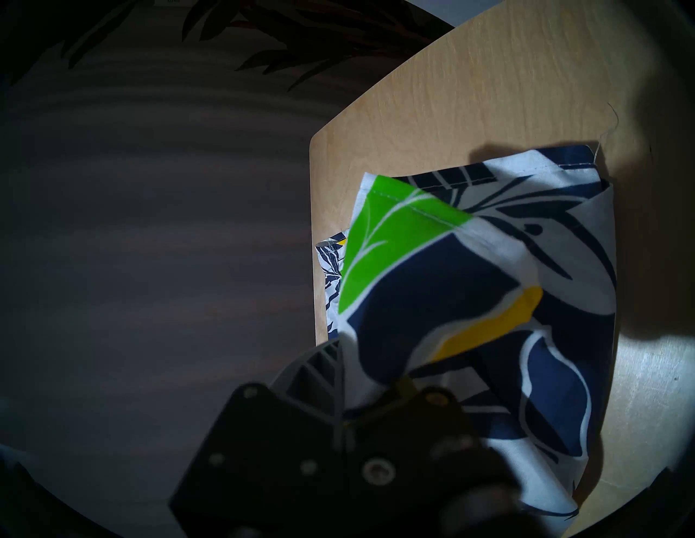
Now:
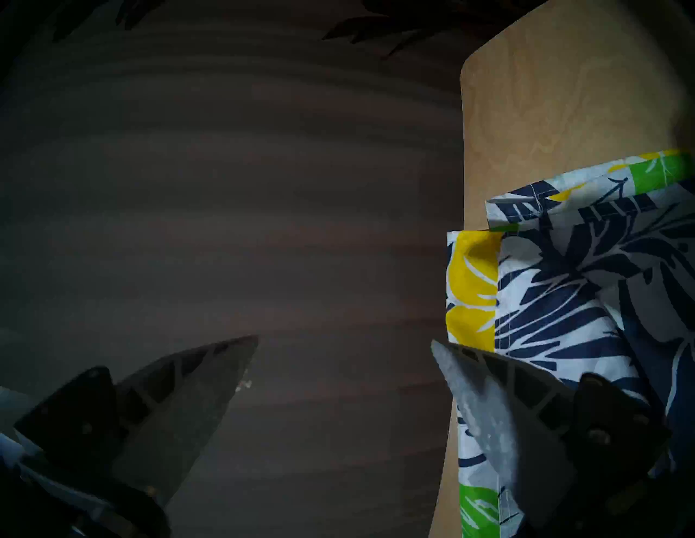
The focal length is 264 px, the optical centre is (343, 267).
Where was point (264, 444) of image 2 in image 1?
[212, 418]
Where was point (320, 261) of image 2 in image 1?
[246, 263]
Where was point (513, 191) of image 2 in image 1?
[326, 235]
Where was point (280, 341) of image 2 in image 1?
[218, 331]
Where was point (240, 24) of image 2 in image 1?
[168, 57]
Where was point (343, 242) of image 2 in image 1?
[265, 245]
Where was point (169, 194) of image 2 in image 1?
[114, 214]
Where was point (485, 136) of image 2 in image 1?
[320, 197]
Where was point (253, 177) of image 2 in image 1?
[184, 195]
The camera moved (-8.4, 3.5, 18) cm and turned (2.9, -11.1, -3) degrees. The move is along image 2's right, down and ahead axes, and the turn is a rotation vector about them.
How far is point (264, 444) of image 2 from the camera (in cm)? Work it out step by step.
Same point in image 1: (212, 418)
Lens distortion: too large to triangulate
Estimated depth ≈ 70.2 cm
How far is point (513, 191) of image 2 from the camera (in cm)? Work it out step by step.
Same point in image 1: (326, 235)
Lens distortion: too large to triangulate
Estimated depth ≈ 19.6 cm
